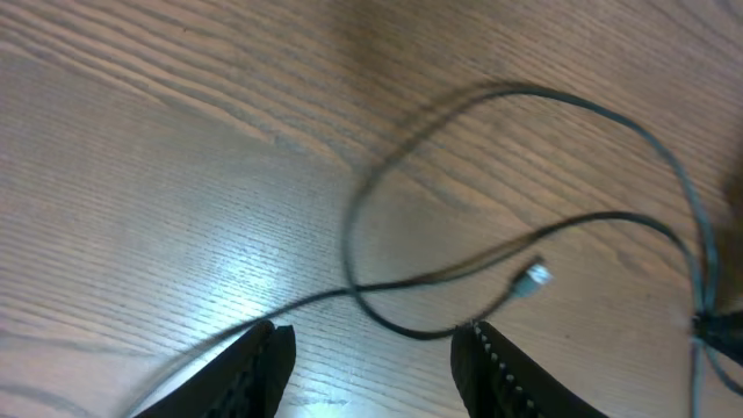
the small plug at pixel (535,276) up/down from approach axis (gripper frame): Down: 0.119 metres.
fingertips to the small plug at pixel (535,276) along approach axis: 0.190 metres.
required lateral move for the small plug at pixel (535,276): Right.
